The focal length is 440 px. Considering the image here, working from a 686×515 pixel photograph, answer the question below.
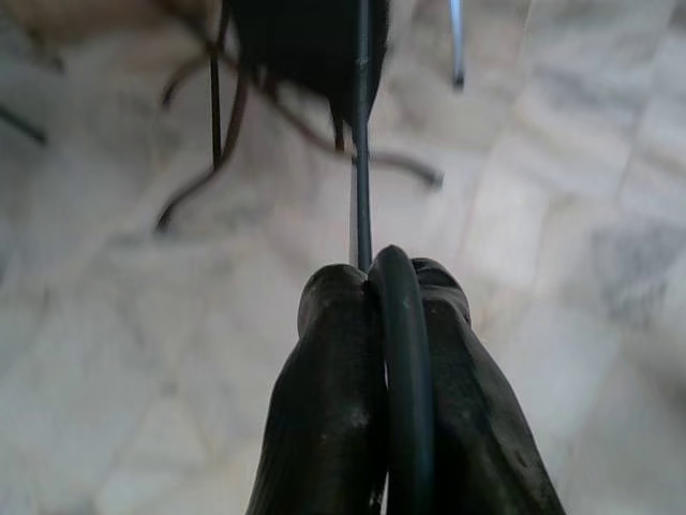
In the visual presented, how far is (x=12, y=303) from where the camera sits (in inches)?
35.63

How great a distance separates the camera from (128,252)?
92.7 centimetres

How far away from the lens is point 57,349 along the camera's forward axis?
2.799ft

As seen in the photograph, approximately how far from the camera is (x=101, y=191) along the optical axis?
3.356 ft

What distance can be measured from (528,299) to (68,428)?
893mm

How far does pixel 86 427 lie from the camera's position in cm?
79.8

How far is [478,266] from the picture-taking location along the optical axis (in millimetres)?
833

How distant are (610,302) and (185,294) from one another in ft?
2.66

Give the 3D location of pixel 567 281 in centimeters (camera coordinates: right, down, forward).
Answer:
(41.3, 4.5, 80.5)

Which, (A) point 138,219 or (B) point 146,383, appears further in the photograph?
(A) point 138,219

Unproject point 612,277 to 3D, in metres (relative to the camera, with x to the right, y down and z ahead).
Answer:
(0.495, 0.037, 0.800)

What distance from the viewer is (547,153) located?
929 mm

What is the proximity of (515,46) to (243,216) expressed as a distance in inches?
31.91

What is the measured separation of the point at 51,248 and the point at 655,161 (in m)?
1.32

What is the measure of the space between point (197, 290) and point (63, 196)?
46.3 cm

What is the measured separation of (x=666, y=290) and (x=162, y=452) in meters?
0.95

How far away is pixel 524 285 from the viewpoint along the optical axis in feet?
2.65

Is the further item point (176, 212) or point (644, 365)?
point (176, 212)

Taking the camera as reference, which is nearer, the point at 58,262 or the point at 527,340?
the point at 527,340

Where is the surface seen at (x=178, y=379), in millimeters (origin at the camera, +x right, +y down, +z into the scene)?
(-316, 228, 804)

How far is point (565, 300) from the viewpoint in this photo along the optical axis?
0.79 meters
